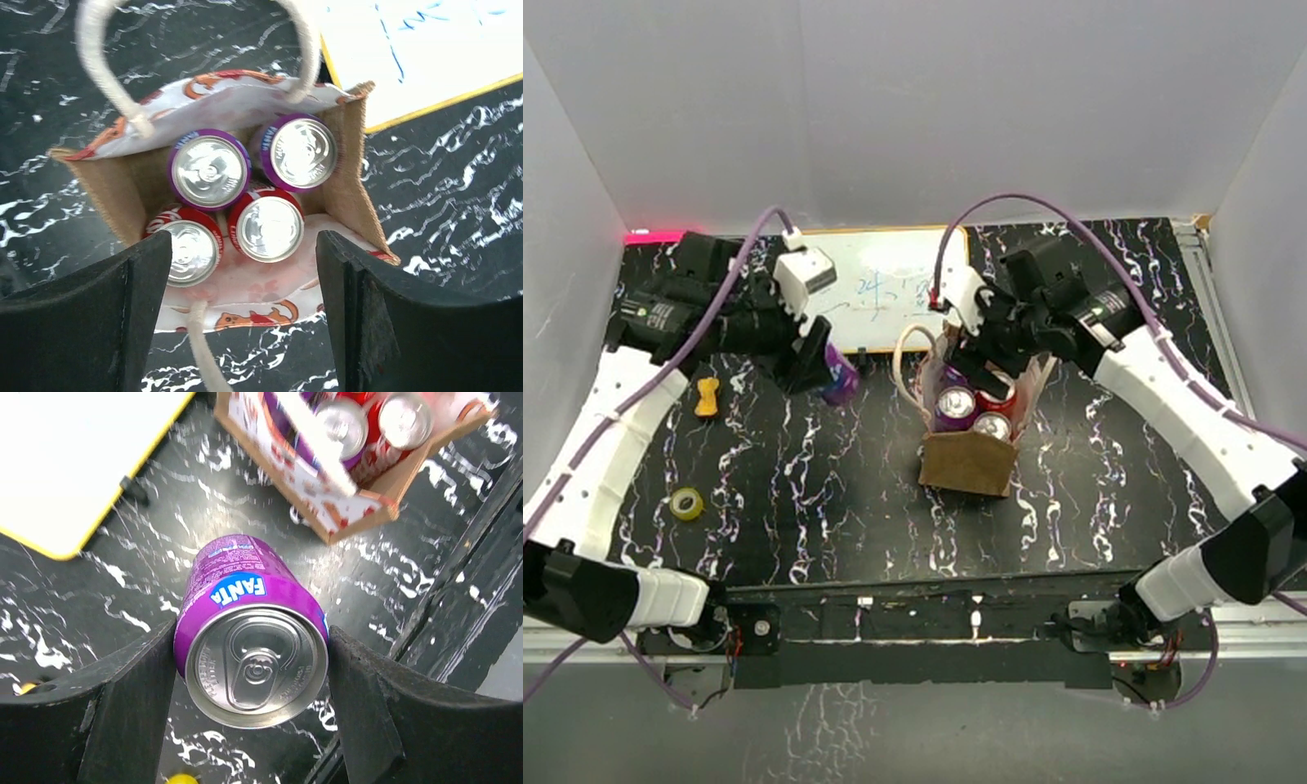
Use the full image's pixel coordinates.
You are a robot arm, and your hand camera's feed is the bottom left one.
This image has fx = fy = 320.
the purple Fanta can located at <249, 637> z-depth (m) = 0.115
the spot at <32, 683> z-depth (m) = 0.371
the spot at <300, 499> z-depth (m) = 0.364
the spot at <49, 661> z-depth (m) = 0.375
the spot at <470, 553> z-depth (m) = 0.437
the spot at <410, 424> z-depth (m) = 0.298
